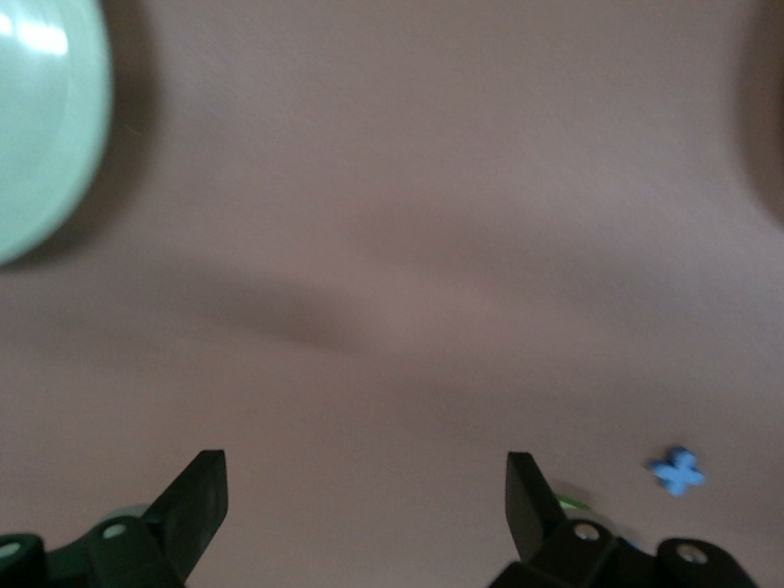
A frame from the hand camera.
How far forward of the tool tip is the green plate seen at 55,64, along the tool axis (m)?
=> about 0.061 m
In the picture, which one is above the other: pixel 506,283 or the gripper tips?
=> pixel 506,283
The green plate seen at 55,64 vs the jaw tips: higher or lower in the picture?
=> higher
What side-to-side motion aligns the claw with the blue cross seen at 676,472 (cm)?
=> 18.1 cm to the right
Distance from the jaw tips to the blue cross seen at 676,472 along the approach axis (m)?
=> about 0.118 m
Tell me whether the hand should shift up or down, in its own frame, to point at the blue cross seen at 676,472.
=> down
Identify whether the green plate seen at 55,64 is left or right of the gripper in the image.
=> left
